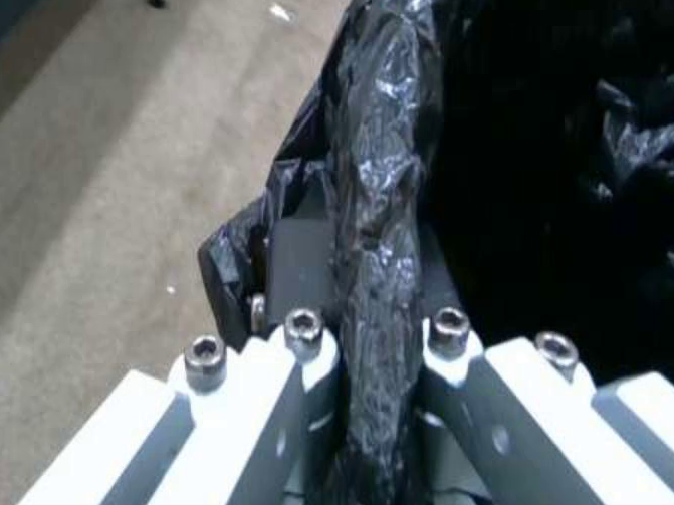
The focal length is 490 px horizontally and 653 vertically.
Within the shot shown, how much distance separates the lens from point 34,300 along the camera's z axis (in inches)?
20.50

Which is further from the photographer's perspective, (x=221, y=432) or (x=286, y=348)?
(x=286, y=348)

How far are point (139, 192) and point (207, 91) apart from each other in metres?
0.192

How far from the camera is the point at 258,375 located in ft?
0.280

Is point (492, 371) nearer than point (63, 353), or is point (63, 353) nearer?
point (492, 371)

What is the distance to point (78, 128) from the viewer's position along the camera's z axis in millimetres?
661

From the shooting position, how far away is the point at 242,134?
0.724 m

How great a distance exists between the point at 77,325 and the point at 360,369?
0.514 meters

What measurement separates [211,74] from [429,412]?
2.473 ft

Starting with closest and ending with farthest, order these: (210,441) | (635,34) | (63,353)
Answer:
1. (210,441)
2. (635,34)
3. (63,353)

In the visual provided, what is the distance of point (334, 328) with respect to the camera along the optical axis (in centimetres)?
10.3

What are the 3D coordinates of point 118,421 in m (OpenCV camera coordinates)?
(-0.035, 0.020, 0.077)

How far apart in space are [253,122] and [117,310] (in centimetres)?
30.9

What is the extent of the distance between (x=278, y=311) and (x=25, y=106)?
0.723m

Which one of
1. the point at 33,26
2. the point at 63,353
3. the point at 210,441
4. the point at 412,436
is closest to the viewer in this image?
the point at 210,441

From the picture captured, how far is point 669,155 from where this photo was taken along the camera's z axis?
0.616ft

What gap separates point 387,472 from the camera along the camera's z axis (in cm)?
9.1

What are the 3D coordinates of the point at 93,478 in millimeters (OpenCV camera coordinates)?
(-35, 24, 69)

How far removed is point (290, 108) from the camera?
0.781 meters

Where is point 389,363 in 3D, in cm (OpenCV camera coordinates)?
(0.9, 1.5, 9.4)

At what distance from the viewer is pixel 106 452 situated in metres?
0.072

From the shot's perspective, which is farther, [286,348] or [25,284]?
[25,284]
